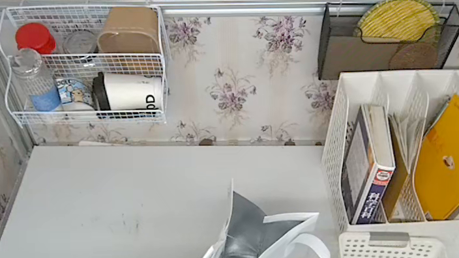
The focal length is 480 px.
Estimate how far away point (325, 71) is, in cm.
100.3
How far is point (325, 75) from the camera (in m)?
1.006
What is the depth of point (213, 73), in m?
1.121
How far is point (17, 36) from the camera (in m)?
0.925
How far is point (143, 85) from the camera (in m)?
0.945
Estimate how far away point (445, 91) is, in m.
1.015
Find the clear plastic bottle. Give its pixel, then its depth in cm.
(34, 86), 92.8 cm
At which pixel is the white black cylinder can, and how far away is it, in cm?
(123, 91), 95.1 cm
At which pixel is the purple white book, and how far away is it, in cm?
(366, 177), 89.0 cm
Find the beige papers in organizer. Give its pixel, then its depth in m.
(409, 131), 0.930 m
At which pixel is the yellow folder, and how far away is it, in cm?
(456, 155), 98.8 cm
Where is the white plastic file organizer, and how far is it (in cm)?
(408, 153), 89.4 cm
